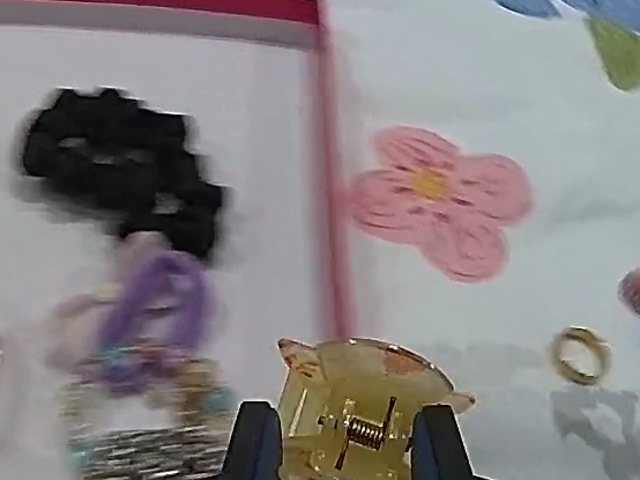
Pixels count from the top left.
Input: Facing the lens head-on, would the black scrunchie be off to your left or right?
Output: Right
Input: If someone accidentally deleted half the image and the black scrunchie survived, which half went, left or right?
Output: Right
